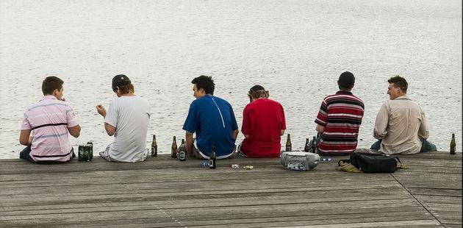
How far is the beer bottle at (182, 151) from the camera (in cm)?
997.7
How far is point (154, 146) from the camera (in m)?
10.238
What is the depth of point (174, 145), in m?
10.203
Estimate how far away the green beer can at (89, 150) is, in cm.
982.8
